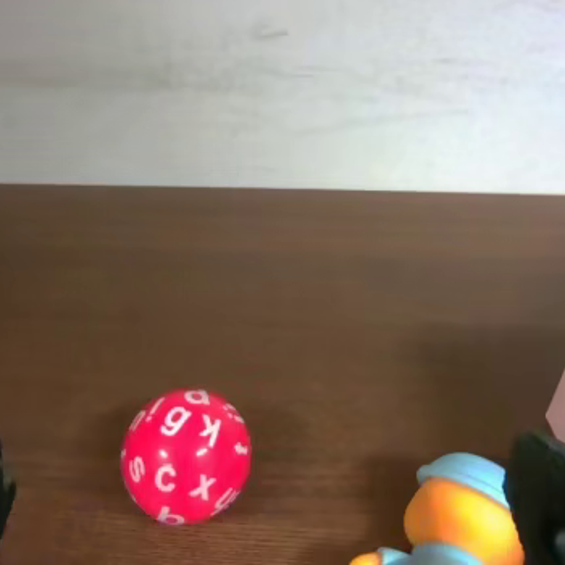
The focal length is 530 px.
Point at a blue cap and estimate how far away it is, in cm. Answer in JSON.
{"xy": [460, 467], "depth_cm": 23.6}
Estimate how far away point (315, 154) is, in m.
0.602
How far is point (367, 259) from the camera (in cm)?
48.3
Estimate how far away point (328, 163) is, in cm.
60.8
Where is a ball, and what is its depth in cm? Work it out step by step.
Location: (188, 441)
Edges: (186, 391), (186, 523)
Span in the image = 523 − 391 = 132 px
Real span ≈ 6.0 cm
Distance from the camera = focal length × real span ÷ span in the image = 530 × 6.0 ÷ 132 = 24.1 cm
